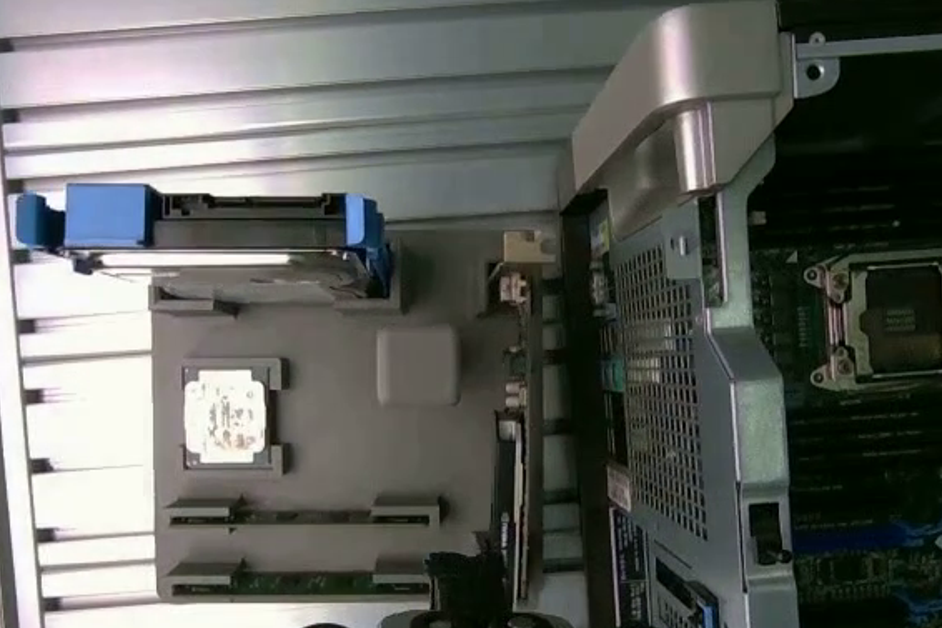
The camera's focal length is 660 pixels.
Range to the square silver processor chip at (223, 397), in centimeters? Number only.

35.0

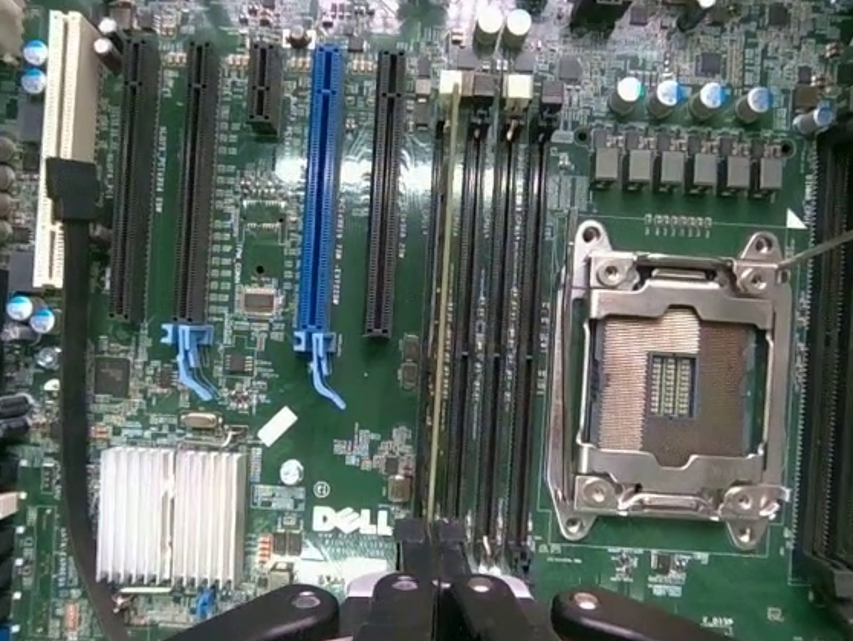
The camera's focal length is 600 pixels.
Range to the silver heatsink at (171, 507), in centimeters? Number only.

18.9

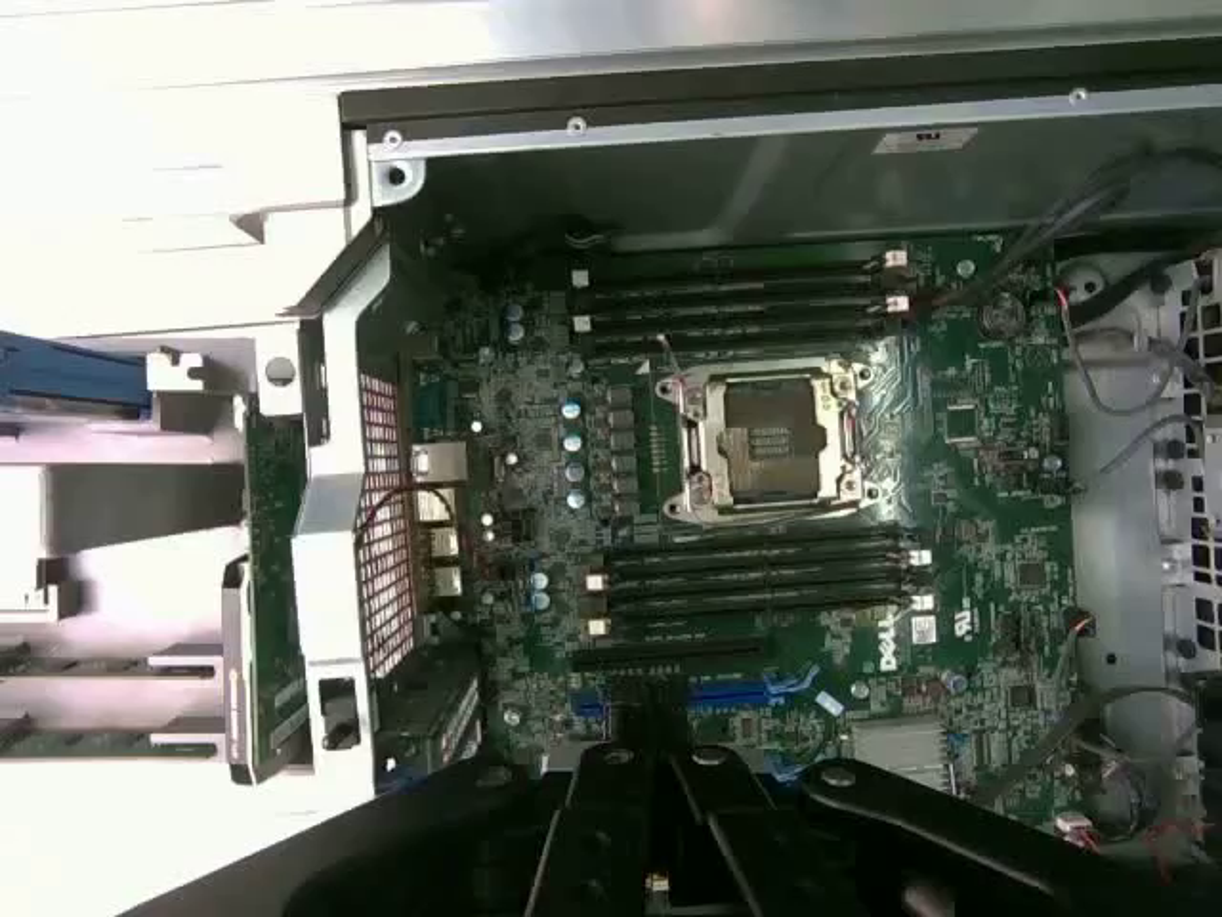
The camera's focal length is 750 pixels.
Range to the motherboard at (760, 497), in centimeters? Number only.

35.2

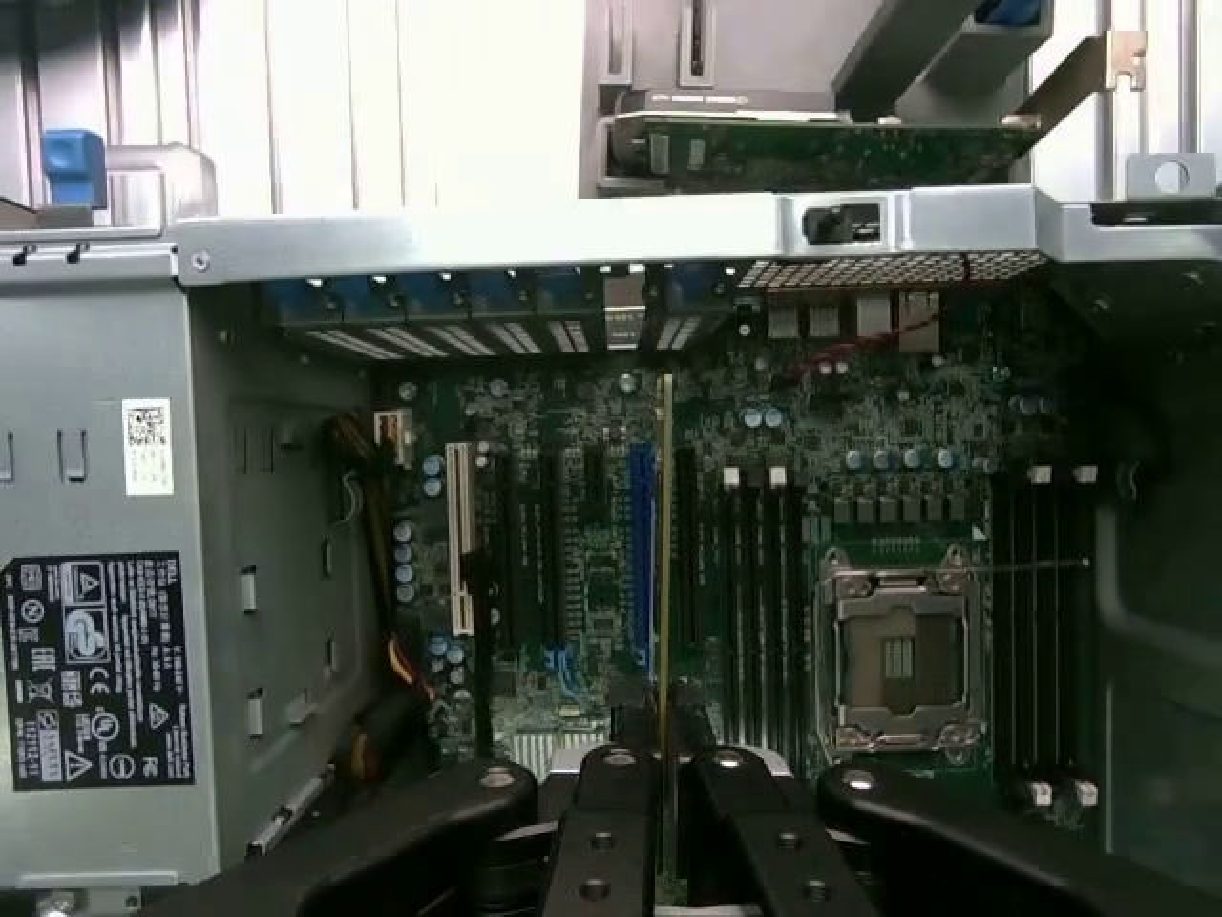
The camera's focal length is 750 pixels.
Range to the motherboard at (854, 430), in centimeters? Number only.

34.3

